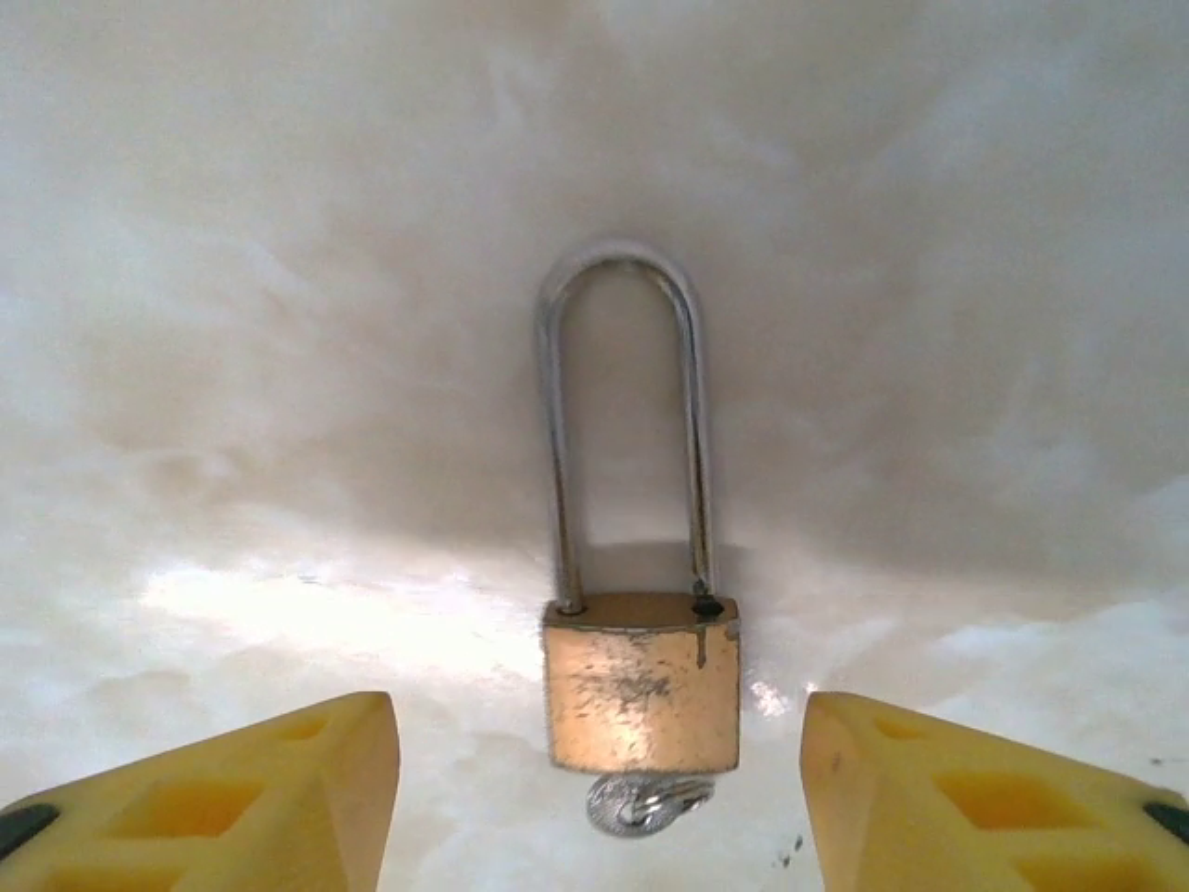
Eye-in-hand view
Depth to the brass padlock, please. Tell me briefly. I'd say 10.9 cm.
